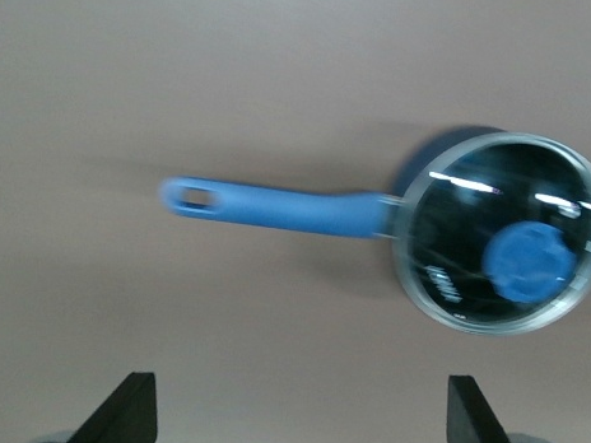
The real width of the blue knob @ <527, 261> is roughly 6 cm.
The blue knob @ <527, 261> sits 35 cm from the camera.
